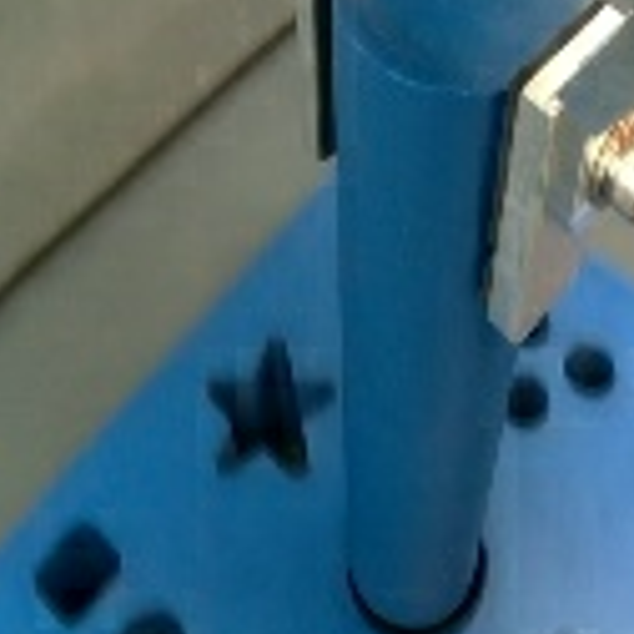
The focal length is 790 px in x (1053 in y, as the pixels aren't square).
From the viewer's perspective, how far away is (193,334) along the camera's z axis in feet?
0.953

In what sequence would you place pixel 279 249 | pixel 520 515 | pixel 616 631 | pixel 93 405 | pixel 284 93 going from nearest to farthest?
pixel 616 631
pixel 520 515
pixel 279 249
pixel 93 405
pixel 284 93

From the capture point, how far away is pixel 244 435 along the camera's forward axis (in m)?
0.292

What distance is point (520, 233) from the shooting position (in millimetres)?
119

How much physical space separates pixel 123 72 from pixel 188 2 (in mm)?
48

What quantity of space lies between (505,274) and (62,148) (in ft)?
0.989

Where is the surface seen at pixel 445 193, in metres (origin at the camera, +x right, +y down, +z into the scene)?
(0.020, -0.014, 0.121)

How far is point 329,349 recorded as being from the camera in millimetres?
282

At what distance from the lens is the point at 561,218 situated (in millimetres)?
117

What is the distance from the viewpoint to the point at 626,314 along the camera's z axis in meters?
0.279

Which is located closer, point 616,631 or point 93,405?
point 616,631

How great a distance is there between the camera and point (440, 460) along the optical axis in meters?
0.163

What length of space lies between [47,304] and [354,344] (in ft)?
0.808

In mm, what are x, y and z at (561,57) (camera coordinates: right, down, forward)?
(35, -28, 111)

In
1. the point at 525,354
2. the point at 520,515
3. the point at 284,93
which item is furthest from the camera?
the point at 284,93

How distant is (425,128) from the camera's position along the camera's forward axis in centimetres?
11.4

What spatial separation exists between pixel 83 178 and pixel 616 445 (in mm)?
262

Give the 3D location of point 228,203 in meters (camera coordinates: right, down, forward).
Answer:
(-0.042, -0.041, 0.389)

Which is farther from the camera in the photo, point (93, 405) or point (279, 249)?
point (93, 405)

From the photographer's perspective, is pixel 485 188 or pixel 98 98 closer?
pixel 485 188

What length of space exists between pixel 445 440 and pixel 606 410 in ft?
0.407

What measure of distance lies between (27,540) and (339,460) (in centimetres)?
10.0

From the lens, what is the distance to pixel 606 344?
273mm
